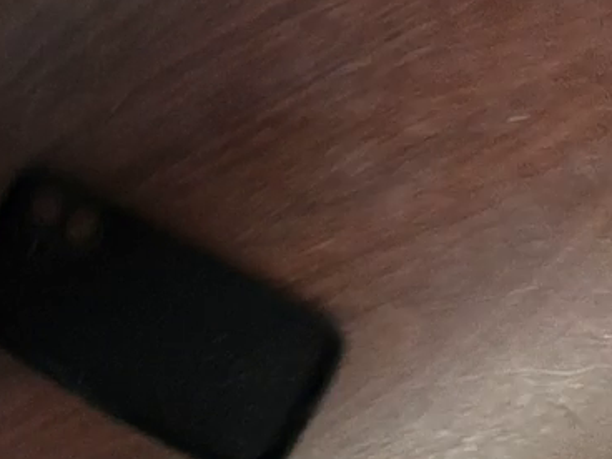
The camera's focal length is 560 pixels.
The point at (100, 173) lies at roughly 217 mm from the camera.
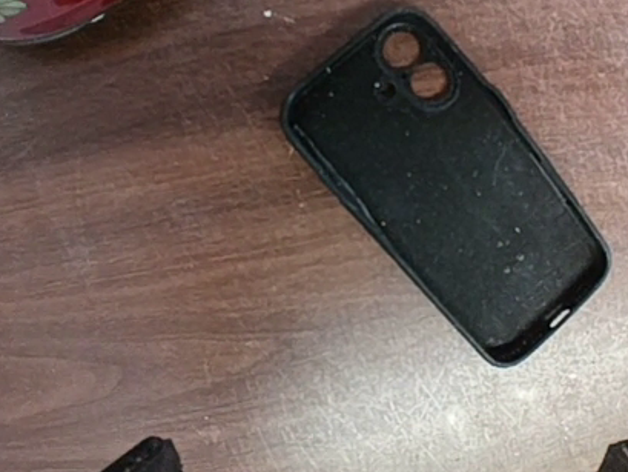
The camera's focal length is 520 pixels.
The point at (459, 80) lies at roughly 201 mm from the camera.
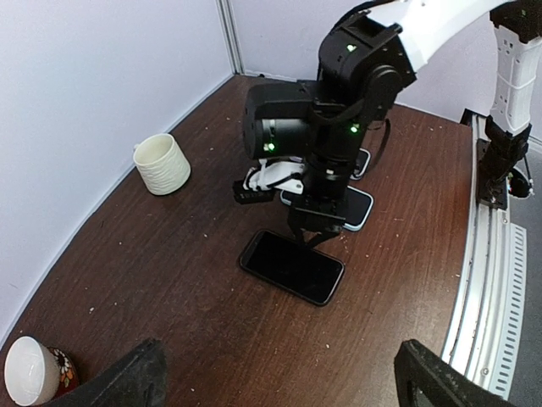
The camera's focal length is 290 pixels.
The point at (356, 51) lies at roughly 204 mm from the camera.
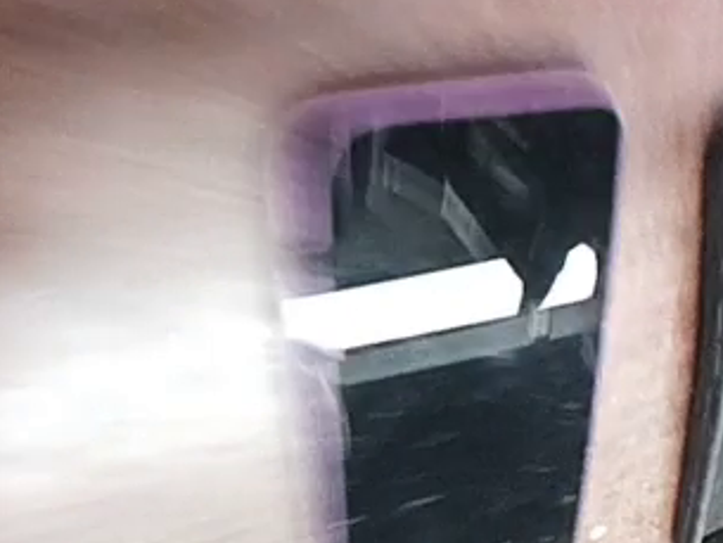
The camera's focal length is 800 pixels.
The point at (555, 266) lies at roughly 177 mm from the camera.
